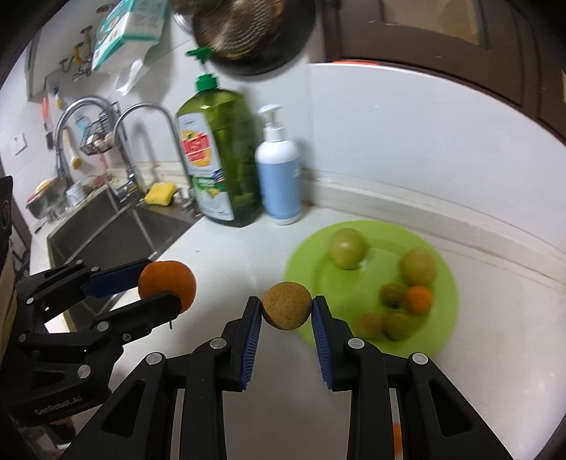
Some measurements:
### If you measured straight from the small fruits near (399,327) to the green plate near (307,258) with a ruler, what would you get?
around 14.3cm

### I'm wondering how far the point at (142,317) is from the point at (269,410).
around 15.0cm

### Does the gap between the lens and the small fruits near (399,327) exceed 8cm? Reply YES or NO.
YES

### Give me the depth of the green plate near (307,258).
around 27.9cm

